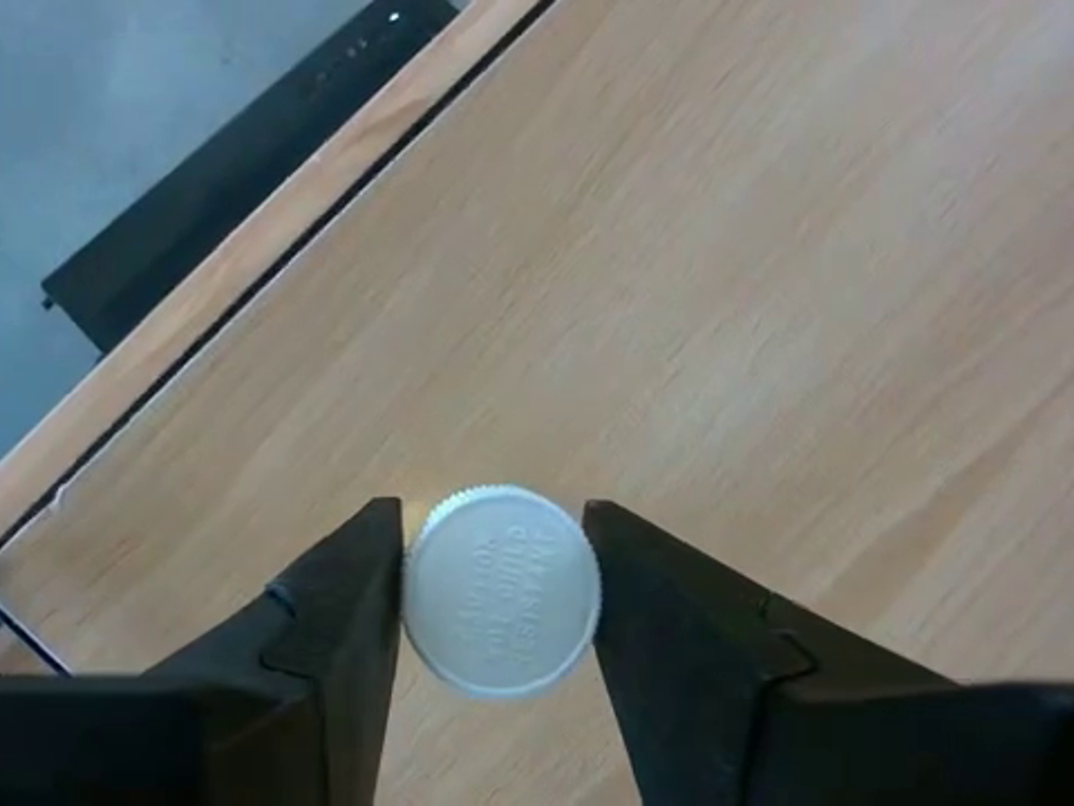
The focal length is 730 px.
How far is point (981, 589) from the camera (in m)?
0.161
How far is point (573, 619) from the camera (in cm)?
9.1
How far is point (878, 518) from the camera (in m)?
0.160
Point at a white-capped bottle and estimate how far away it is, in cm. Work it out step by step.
Position in the image: (500, 587)
Opposite edges: (502, 484), (502, 697)
Apparent size = 697 − 484 = 213 px
True size ≈ 2.7 cm
Distance = focal length × true size / apparent size = 730 × 2.7 / 213 = 9.3 cm
